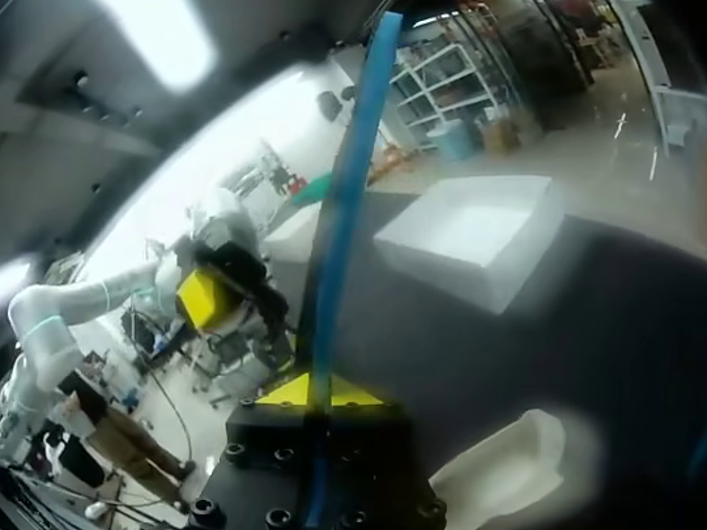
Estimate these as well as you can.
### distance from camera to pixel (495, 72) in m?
approx. 2.28 m

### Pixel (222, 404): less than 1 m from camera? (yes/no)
no

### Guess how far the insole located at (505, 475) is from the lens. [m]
approx. 0.18 m

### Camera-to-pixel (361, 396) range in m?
approx. 0.09 m

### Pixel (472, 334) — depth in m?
approx. 0.41 m

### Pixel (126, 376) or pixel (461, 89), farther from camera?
pixel (126, 376)

